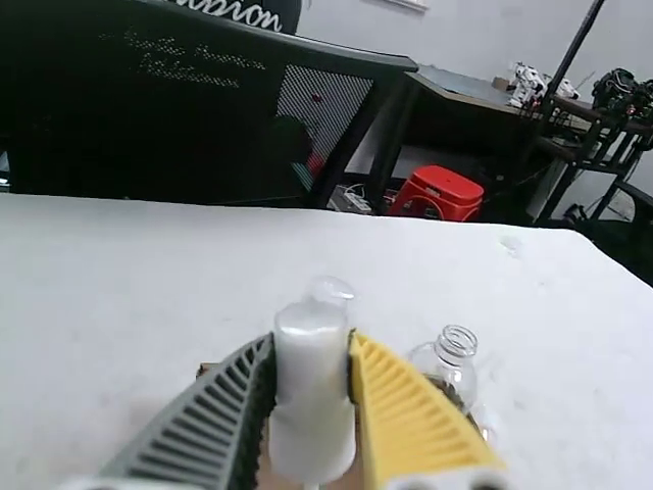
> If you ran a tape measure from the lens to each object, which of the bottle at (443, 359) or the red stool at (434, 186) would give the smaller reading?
The bottle.
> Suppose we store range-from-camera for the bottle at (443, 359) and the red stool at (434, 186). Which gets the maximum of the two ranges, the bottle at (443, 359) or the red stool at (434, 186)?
The red stool.
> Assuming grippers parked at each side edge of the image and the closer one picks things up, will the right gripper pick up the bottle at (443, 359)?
Yes.
